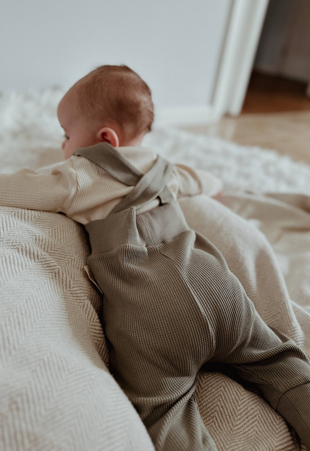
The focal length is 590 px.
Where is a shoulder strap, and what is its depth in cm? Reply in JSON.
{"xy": [131, 175], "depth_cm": 89.3}
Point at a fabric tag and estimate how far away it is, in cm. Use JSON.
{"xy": [92, 277], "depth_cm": 80.9}
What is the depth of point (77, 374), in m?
0.678
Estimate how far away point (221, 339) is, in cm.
73.7
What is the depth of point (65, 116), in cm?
94.3
